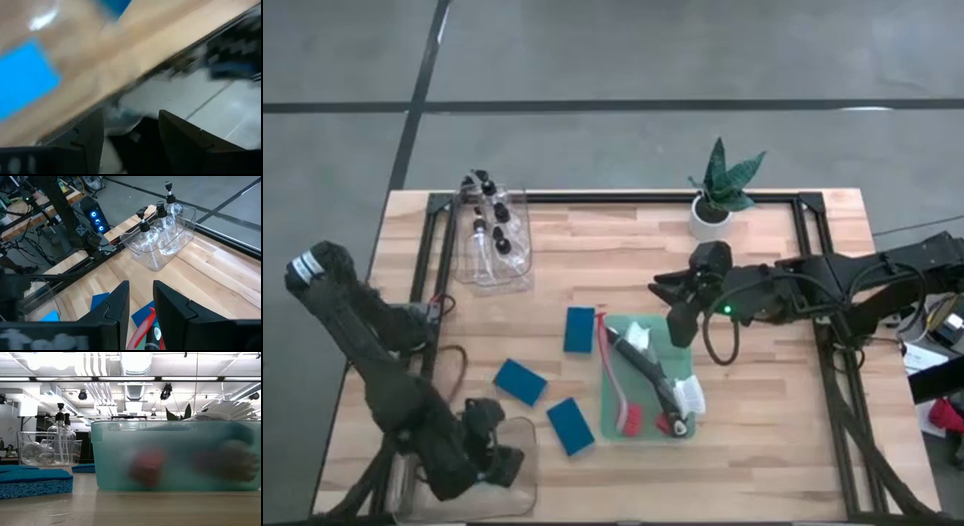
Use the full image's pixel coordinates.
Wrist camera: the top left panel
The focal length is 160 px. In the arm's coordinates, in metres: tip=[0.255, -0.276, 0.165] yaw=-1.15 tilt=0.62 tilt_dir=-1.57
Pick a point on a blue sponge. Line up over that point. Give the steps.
Blue sponge: pixel (6, 89)
Going straight down, the gripper lands at: (67, 52)
Gap right in the image ≈ -0.084 m
Gap up in the image ≈ -0.030 m
Image right, in the arm's axes = (cos(yaw), sin(yaw)) = (cos(-1.15), sin(-1.15)) = (0.408, -0.913)
Image up, in the arm's axes = (-sin(yaw), cos(yaw)) = (0.913, 0.408)
Move = gap right * image right + gap up * image up = -0.084 * (0.408, -0.913) + (-0.030) * (0.913, 0.408) = (-0.062, 0.064) m
Goal = tip + move = (0.255, -0.276) + (-0.062, 0.064) = (0.193, -0.212) m
Length of the move = sqrt((-0.062)^2 + 0.064^2) = 0.089 m
Lined up before moving (within 0.02 m)? 0.089 >= 0.02, so no
